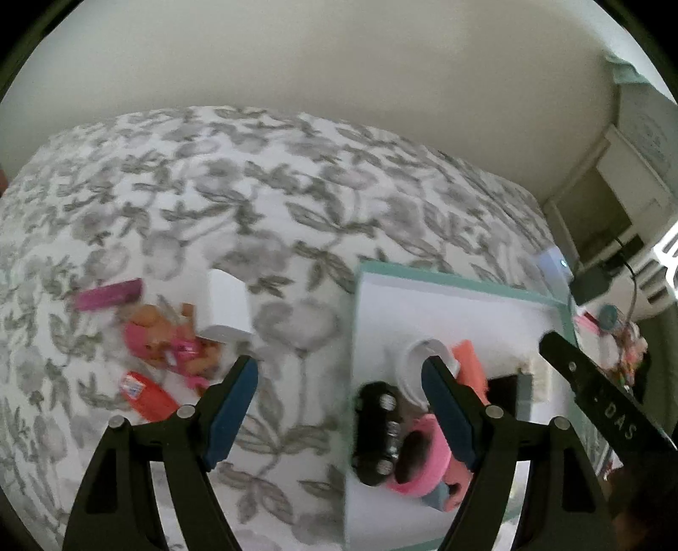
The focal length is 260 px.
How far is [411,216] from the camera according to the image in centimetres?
28.1

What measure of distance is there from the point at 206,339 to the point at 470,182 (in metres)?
0.421

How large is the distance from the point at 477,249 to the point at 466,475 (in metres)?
0.250

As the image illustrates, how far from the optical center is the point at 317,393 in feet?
0.598

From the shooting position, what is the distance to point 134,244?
20.0cm

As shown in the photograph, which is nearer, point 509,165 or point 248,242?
point 248,242

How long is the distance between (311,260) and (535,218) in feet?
1.428

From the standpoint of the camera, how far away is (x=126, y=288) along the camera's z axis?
17.2cm

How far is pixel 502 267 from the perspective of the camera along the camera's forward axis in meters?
0.284

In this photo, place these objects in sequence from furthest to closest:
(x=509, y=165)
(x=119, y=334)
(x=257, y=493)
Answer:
1. (x=509, y=165)
2. (x=119, y=334)
3. (x=257, y=493)

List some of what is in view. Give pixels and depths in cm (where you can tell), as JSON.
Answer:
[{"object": "red-orange pack", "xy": [146, 394], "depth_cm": 13.5}, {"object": "magenta bar", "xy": [110, 294]}, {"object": "white box", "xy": [227, 305], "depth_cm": 16.0}, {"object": "black battery holder", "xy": [375, 432], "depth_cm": 14.8}, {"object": "pink doll", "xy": [170, 339], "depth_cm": 15.2}, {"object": "pink ring", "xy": [422, 458]}]

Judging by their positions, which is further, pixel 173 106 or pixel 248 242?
pixel 173 106

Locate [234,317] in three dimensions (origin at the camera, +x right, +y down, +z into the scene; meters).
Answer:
(-0.069, 0.017, 0.164)

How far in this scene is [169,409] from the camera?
136 mm

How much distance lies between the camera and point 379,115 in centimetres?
37.6

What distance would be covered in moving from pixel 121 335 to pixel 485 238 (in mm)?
415

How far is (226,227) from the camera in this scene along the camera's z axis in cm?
22.8

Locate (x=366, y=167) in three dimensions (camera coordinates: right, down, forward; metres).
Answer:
(0.036, -0.161, 0.308)
